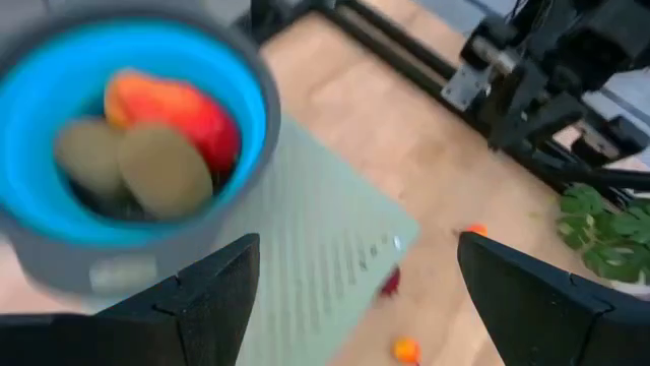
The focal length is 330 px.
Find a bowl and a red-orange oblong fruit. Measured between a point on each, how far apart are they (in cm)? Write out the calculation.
Bowl: pixel (61, 255), depth ≈ 17.4 cm
Red-orange oblong fruit: pixel (168, 105), depth ≈ 25.1 cm
Difference in the image plane ≈ 10.1 cm
Depth difference = 25.1 - 17.4 = 7.7 cm
Total distance = √(difference in the image plane² + depth difference²) = √(10.1² + 7.7²) = 12.7 cm
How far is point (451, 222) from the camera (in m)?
0.484
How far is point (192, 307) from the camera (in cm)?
6.4
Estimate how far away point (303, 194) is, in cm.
29.6
